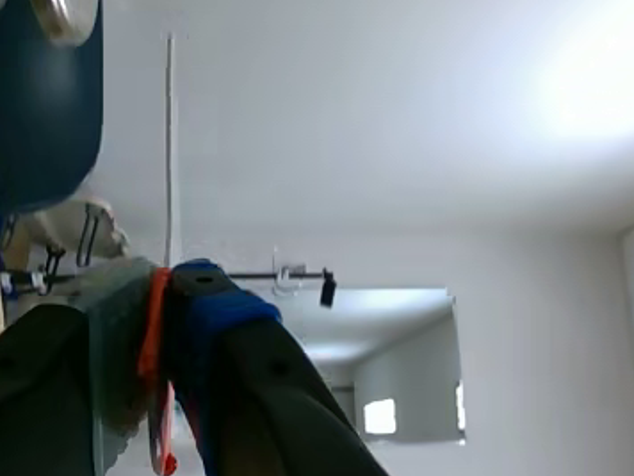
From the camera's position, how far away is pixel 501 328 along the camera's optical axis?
2.72 meters

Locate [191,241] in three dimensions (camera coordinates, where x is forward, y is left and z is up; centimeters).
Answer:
(272.6, 49.8, -1.5)

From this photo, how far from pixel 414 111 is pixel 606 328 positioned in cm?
135.1

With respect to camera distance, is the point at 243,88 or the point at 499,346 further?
the point at 499,346

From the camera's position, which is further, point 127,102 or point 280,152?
point 280,152

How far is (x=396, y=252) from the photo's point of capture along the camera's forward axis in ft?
9.12

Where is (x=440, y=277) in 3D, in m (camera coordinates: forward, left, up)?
(2.763, -0.469, -0.153)

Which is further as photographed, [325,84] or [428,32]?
[325,84]

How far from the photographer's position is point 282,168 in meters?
2.20

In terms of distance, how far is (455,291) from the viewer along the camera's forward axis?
2751mm

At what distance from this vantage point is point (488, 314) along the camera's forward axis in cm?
273.4

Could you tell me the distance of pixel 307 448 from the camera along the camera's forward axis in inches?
2.92

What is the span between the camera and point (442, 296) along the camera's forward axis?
9.049 feet

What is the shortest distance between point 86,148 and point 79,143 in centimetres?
1.0

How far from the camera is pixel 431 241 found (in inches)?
110.01

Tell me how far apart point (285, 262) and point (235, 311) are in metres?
2.63

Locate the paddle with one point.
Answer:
(168,143)

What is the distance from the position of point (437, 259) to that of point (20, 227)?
61.21 inches
